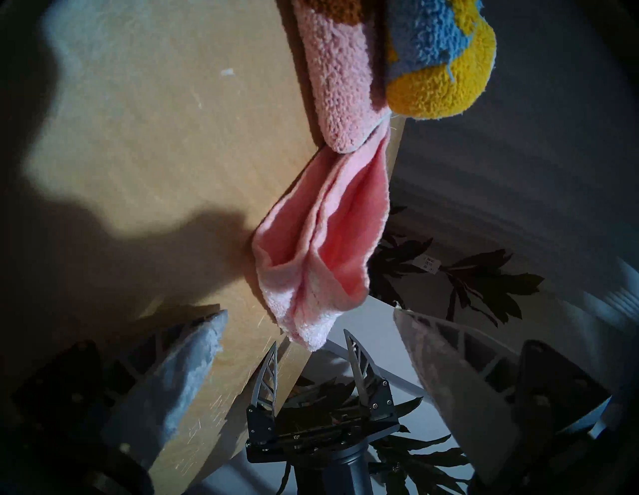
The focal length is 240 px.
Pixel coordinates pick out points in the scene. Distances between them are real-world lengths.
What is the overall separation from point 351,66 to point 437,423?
5.062 feet

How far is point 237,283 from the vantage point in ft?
0.426

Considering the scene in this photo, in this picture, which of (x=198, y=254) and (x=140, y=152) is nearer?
(x=140, y=152)

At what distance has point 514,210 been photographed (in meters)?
0.969

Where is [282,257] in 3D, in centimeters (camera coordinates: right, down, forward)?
(-1.7, 0.6, 13.0)

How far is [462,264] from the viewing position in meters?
1.155

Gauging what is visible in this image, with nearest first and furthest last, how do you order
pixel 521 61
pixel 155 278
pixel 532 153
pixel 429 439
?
pixel 155 278, pixel 521 61, pixel 532 153, pixel 429 439

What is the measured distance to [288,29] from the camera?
0.080 meters

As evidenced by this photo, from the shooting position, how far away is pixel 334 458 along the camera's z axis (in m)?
0.179

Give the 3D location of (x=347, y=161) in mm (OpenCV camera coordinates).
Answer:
(19, -49, 139)

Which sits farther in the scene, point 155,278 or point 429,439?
point 429,439

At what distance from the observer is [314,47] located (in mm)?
81

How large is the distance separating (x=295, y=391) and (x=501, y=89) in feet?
4.312

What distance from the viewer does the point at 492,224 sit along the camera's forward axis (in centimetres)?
109.8

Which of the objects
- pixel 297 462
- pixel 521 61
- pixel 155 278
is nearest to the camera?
pixel 155 278

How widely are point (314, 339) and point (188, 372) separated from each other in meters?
0.127

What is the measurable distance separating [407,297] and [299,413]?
760 millimetres

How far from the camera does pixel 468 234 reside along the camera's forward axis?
1.242 metres

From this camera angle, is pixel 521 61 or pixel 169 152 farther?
pixel 521 61

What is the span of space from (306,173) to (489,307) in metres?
1.374

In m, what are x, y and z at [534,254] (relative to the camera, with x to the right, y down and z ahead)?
(1.132, 0.043, 1.092)

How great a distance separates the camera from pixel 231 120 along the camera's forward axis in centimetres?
7.9

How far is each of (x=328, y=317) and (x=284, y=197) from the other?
2.82 inches
